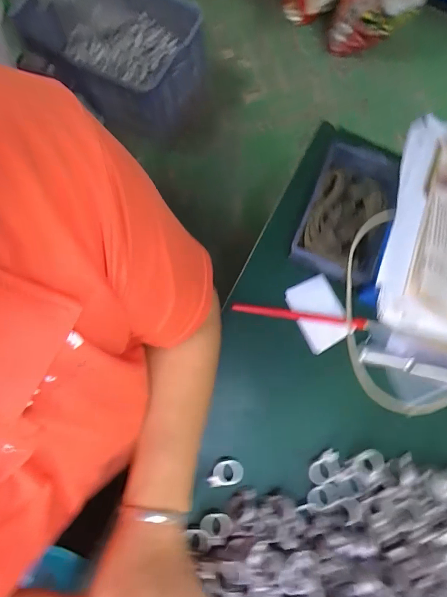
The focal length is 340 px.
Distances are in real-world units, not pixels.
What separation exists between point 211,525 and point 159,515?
12.9 cm

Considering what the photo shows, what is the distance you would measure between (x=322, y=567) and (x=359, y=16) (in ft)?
5.660

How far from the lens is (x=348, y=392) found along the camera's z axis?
0.418 m

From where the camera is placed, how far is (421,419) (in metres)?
0.397

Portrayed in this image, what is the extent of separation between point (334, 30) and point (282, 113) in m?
0.374

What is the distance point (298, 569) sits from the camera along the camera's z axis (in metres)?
0.342

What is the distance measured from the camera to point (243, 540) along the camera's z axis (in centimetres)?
36.4

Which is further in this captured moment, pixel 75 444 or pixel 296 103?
pixel 296 103

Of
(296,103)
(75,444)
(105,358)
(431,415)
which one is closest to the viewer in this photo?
(105,358)

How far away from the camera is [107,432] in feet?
0.903

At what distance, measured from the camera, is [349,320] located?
409 millimetres

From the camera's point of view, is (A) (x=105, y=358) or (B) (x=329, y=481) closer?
(A) (x=105, y=358)

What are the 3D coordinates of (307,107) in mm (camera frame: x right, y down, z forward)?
(377, -850, 1519)

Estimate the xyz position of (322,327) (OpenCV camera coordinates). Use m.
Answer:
(0.121, 0.036, 0.415)

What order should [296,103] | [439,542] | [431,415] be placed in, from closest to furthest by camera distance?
[439,542] → [431,415] → [296,103]

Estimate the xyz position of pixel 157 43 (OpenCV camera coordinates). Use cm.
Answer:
(-26.9, -104.4, 139.3)

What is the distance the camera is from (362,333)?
0.412 m

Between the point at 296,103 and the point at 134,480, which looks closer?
the point at 134,480

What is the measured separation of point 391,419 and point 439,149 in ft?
0.990

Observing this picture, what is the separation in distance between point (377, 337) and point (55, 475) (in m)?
0.359

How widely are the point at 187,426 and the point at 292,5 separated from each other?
1.953 meters

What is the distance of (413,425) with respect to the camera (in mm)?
397

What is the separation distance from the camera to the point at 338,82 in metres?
1.414
